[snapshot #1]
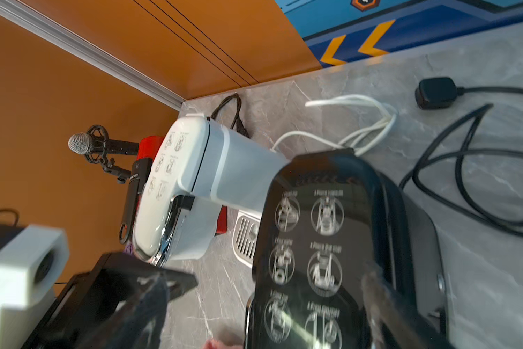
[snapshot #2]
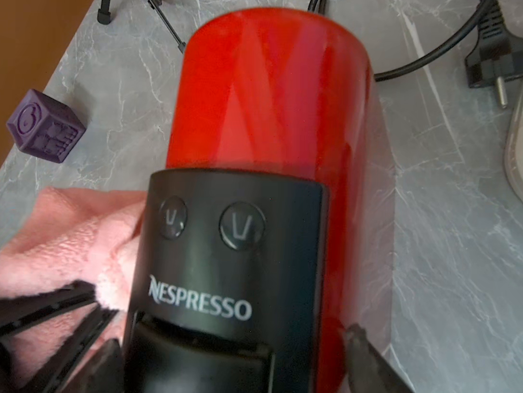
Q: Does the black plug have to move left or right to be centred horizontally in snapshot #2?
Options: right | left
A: left
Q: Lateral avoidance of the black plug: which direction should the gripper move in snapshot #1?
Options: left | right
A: left
